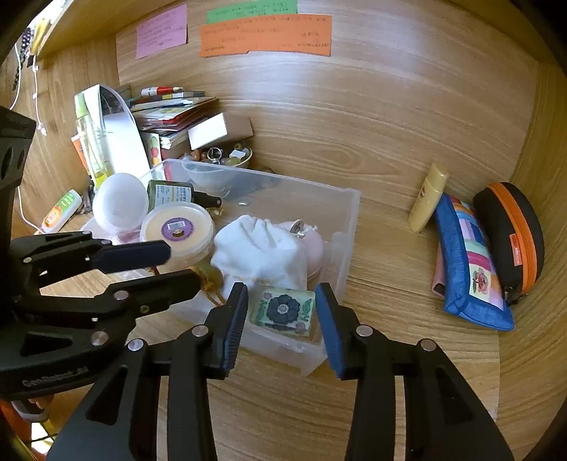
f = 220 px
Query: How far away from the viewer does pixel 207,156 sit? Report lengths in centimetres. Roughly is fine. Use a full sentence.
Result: Pixel 207,156 is at a depth of 29 centimetres.
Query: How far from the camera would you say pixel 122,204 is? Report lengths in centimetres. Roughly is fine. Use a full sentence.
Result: The distance between the lens and pixel 122,204 is 18 centimetres.
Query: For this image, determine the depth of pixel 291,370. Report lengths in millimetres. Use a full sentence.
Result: Pixel 291,370 appears at a camera distance of 158 millimetres.
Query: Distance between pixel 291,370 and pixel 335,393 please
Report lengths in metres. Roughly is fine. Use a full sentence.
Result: The 3D distance between pixel 291,370 and pixel 335,393 comes to 0.04 metres.
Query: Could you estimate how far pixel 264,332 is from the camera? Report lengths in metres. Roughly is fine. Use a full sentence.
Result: Pixel 264,332 lies at roughly 0.11 metres from the camera.
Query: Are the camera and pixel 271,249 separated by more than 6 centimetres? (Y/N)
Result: Y
